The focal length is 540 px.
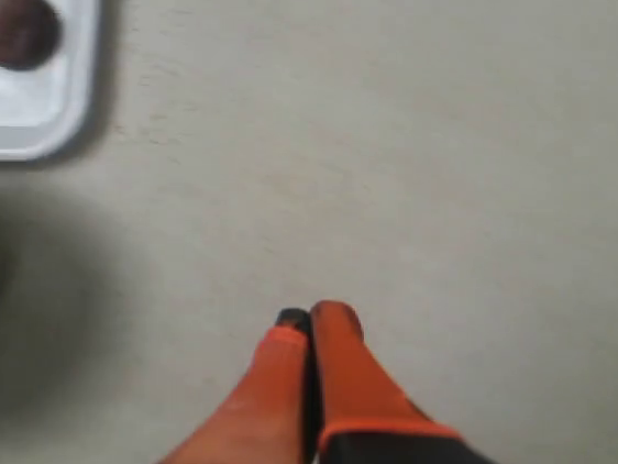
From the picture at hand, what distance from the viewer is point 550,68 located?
256 mm

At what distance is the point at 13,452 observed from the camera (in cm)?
27.3

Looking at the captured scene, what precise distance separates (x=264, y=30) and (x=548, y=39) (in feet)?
0.444

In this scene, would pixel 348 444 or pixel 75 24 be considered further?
pixel 75 24

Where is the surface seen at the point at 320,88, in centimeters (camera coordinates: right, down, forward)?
(0.6, -7.0, 26.0)

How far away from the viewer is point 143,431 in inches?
10.64

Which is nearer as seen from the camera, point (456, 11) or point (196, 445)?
point (196, 445)

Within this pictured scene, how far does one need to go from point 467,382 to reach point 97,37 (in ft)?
0.801

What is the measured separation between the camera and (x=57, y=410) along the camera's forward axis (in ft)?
0.890

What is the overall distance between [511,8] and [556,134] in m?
0.064

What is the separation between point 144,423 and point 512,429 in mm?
176

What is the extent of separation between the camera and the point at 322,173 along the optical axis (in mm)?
262

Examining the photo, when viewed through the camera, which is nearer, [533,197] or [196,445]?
[196,445]

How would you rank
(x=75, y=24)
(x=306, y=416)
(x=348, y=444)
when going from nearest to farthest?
(x=348, y=444) → (x=306, y=416) → (x=75, y=24)

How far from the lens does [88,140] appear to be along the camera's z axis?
264 mm

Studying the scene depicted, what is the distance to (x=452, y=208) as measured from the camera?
26.1 cm

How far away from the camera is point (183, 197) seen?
0.866 feet

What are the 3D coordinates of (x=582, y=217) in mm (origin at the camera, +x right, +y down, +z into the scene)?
(129, -7, 259)

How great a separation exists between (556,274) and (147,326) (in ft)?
0.649

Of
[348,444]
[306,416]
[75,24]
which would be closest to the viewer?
[348,444]

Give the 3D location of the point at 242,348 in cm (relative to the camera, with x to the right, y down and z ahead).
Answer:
(-3.2, 5.6, 26.7)

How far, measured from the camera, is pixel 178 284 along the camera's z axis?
266 mm

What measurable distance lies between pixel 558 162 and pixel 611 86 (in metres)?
0.044
